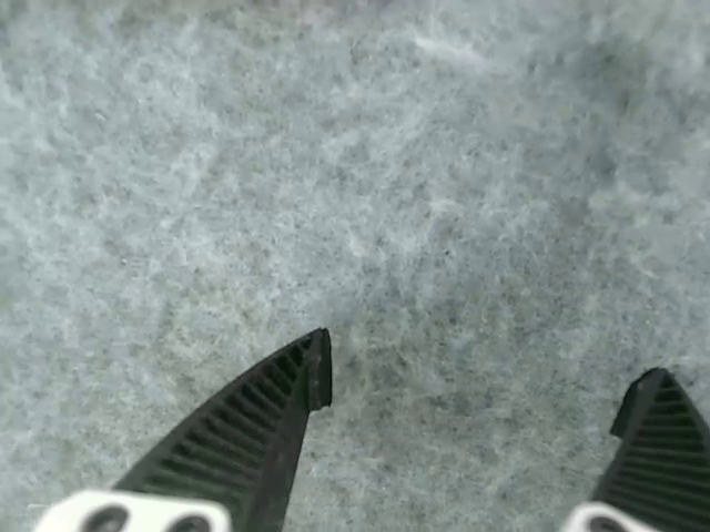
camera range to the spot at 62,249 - 12.7 cm
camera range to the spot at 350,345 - 13.4 cm
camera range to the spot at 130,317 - 12.9 cm
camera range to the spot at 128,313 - 12.9 cm
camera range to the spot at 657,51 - 13.2 cm
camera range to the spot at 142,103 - 12.5 cm
